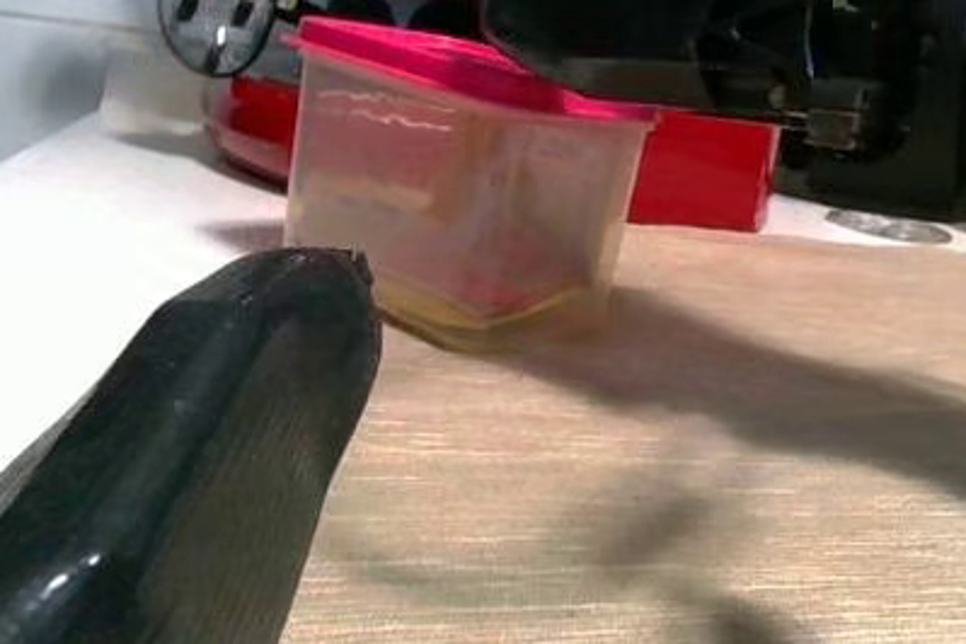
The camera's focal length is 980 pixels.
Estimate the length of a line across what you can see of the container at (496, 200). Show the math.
Real span ≈ 9.7 cm
Opposite edges: (294, 141), (622, 237)
Apparent span = √((622 − 294)² + (237 − 141)²) = 342 px
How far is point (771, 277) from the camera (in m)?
0.364
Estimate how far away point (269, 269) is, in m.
0.082
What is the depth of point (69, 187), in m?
0.353
